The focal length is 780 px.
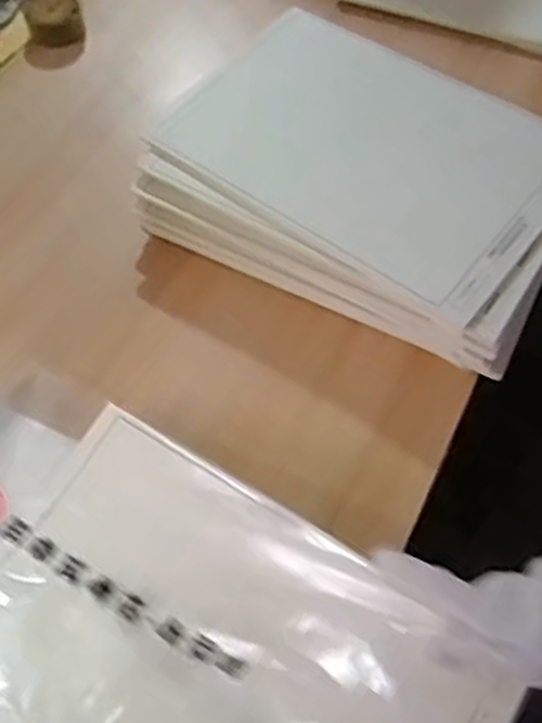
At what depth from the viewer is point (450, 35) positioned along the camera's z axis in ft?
3.07

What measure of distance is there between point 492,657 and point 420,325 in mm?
276

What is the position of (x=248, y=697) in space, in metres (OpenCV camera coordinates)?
(-0.015, 0.215, 0.518)

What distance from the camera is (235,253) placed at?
738mm

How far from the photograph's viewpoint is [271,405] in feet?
2.31

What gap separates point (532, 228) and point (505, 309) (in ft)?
0.27

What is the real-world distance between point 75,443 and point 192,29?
0.56 meters

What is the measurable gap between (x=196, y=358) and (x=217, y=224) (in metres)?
0.13

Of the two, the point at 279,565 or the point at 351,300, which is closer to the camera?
the point at 279,565

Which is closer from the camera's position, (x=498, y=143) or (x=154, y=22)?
(x=498, y=143)

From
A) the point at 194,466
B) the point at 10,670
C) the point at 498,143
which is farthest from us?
the point at 498,143

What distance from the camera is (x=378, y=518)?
0.64 metres

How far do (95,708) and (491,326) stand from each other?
411 millimetres

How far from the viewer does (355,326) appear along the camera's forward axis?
726 millimetres

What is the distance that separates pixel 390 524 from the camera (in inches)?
25.18

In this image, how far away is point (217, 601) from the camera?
561mm

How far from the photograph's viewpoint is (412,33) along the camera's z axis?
3.088 feet

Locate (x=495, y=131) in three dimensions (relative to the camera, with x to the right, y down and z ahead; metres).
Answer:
(0.221, -0.227, 0.763)

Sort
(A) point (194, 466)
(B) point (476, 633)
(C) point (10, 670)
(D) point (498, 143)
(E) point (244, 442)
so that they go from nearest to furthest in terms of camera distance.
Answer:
(B) point (476, 633) → (C) point (10, 670) → (A) point (194, 466) → (E) point (244, 442) → (D) point (498, 143)

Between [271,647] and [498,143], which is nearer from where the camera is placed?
[271,647]

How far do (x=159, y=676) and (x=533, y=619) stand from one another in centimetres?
24.6

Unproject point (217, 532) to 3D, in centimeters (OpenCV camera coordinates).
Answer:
(-4.1, 12.7, 59.0)

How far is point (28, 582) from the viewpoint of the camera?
23.56 inches
